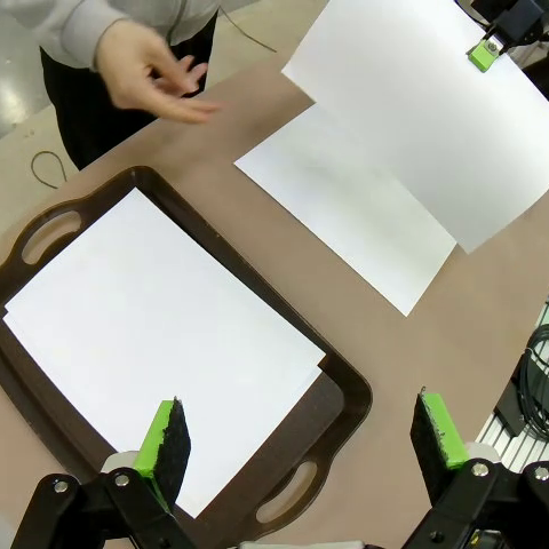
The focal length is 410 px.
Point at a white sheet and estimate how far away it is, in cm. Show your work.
Position in the image: (311, 166)
Edges: (275, 133), (434, 275)
Size in pixels = √((434 - 275)² + (275 - 133)²) = 213 px
True size ≈ 29.3 cm
Depth = focal length × true size / size in pixels = 410 × 29.3 / 213 = 56.4 cm
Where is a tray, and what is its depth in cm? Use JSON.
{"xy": [325, 418], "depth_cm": 43.0}
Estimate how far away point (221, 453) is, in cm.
39.1
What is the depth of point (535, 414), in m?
0.642
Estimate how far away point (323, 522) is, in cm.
39.0
